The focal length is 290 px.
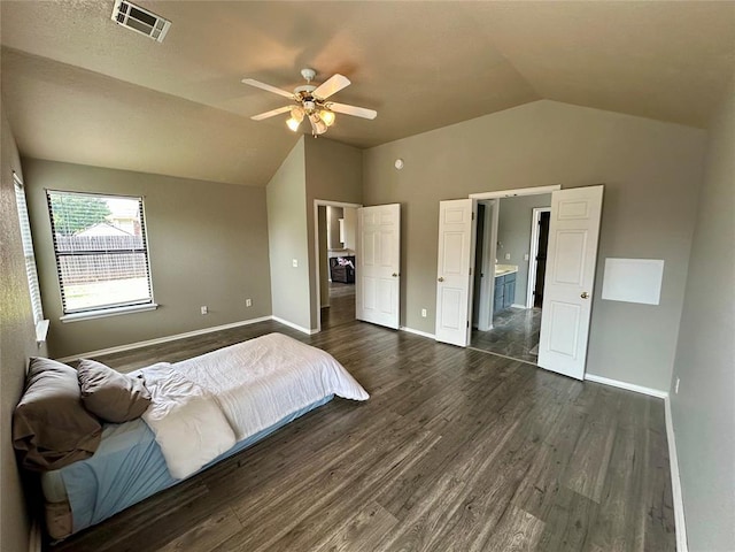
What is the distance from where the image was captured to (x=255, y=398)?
2.23m

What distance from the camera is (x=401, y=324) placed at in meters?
5.05

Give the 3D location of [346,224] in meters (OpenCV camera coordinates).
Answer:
(-0.78, -1.87, 10.73)

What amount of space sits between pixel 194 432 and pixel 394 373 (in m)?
2.12

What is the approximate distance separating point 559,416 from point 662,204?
2.21m

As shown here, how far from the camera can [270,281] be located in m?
5.73

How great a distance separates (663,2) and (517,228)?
5188 millimetres

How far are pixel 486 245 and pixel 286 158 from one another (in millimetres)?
3584

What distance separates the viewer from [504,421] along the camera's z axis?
2.54 m

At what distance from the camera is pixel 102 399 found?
5.72 ft

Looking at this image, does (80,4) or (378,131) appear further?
(378,131)

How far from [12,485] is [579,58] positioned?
4060 millimetres

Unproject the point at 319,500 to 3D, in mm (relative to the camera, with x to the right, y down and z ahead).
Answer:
(-293, 1381, 1800)

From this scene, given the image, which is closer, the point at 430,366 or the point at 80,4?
the point at 80,4

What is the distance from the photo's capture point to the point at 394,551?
1.50 meters

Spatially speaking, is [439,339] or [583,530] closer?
[583,530]

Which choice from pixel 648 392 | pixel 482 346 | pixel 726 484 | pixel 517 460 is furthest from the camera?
pixel 482 346

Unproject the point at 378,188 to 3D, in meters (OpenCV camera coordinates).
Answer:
(0.19, -1.53, 5.08)

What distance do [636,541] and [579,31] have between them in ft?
9.62

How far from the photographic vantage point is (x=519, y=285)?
637 centimetres

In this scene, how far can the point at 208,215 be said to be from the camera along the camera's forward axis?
15.9ft

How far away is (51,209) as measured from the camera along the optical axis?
360 cm

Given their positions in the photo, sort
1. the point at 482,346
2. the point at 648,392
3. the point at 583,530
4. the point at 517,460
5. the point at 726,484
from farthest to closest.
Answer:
the point at 482,346 → the point at 648,392 → the point at 517,460 → the point at 583,530 → the point at 726,484
